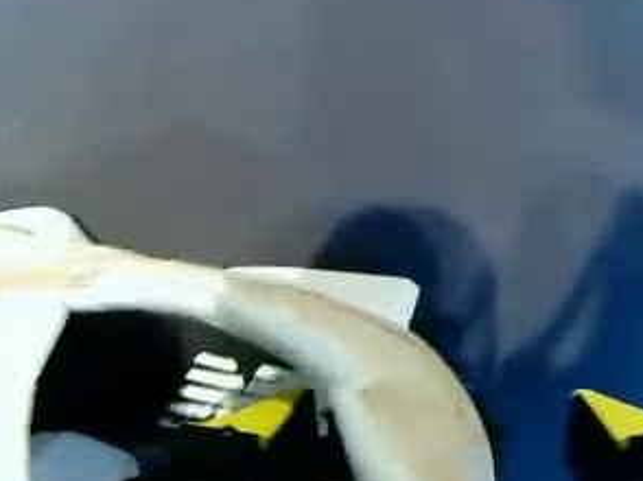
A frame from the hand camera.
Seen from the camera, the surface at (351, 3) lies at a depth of 0.182 m.
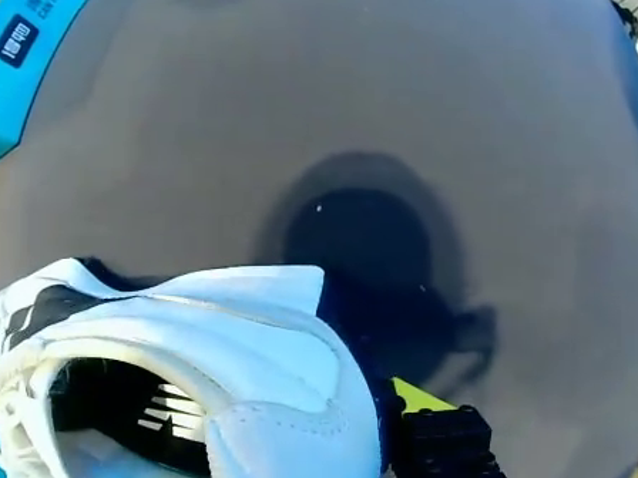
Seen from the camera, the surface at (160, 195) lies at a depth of 0.154 m.
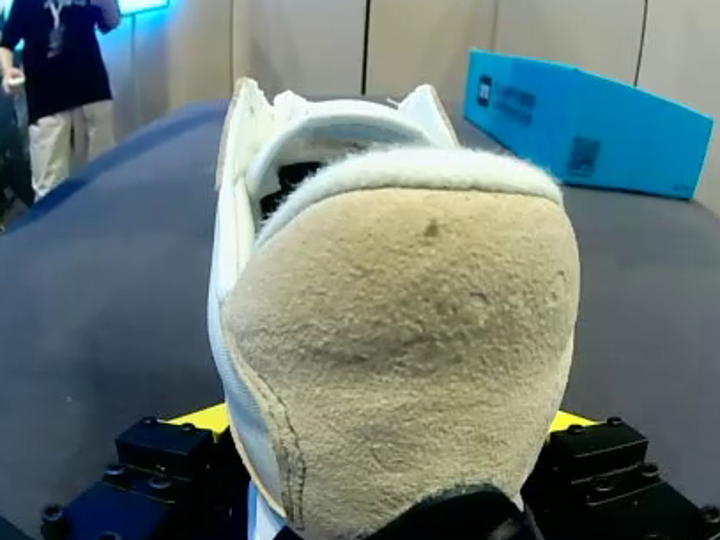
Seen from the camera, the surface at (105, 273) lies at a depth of 0.220 m.
